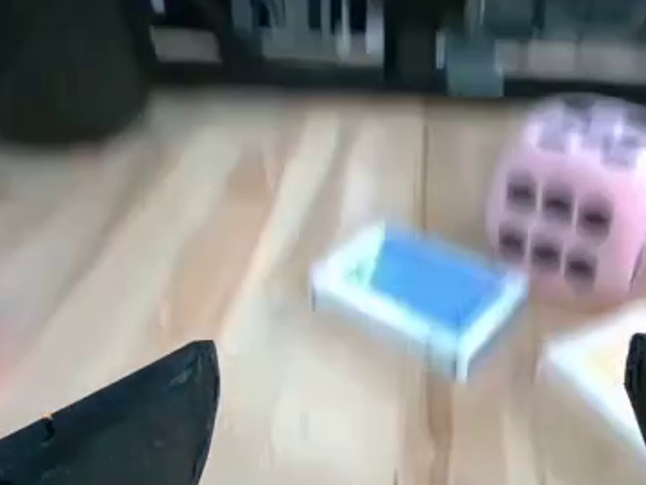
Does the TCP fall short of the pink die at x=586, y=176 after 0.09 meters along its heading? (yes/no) yes
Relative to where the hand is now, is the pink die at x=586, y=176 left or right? Right!
